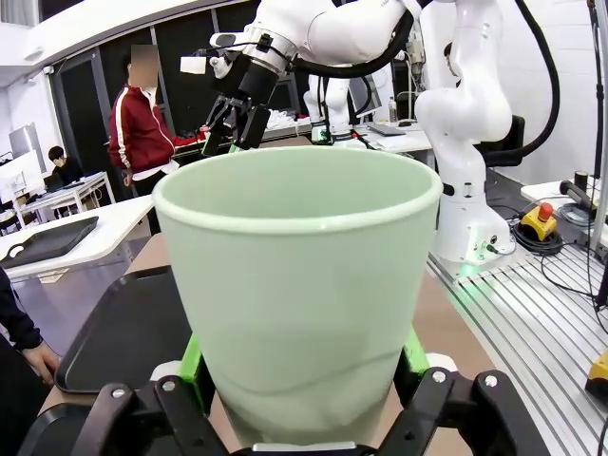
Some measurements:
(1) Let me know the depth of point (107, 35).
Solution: 3476 millimeters
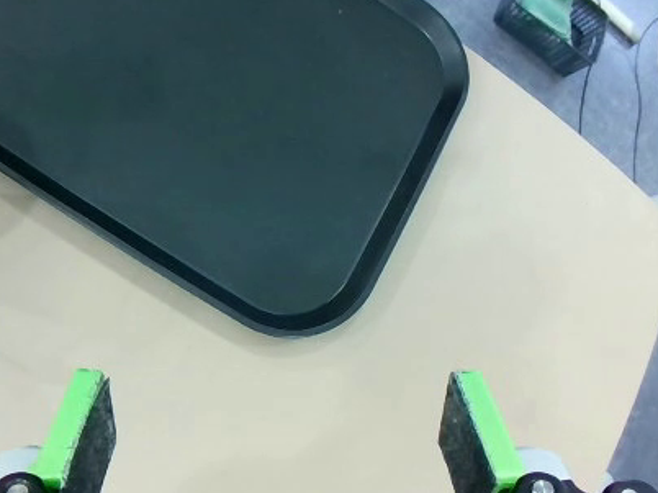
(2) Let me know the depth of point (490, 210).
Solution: 419 millimeters
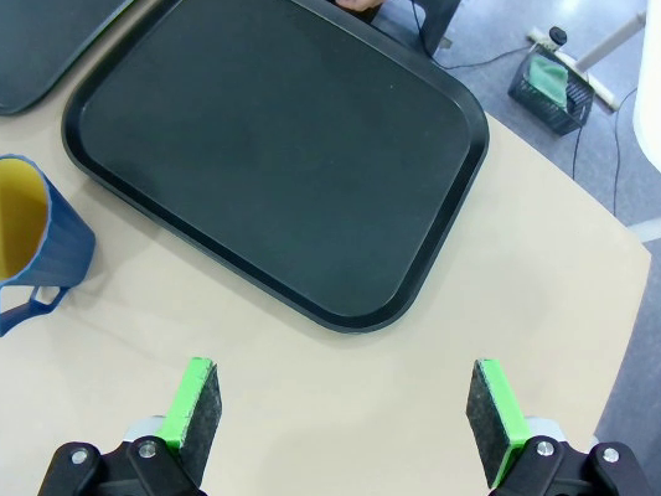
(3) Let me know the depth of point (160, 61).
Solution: 364 millimeters
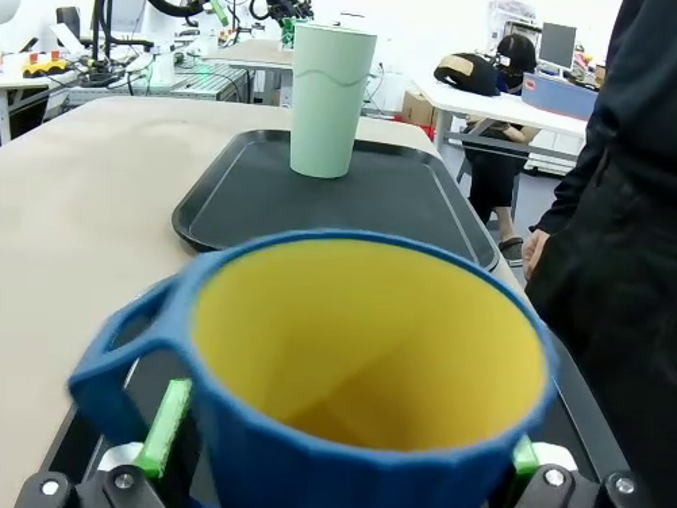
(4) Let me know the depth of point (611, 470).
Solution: 200 millimeters
